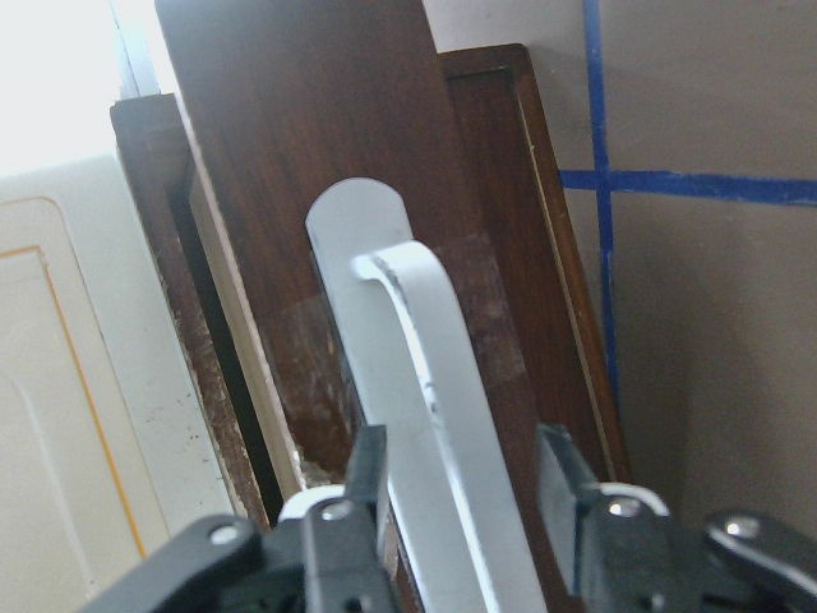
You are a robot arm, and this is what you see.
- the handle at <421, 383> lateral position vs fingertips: Left 0.4 inches.
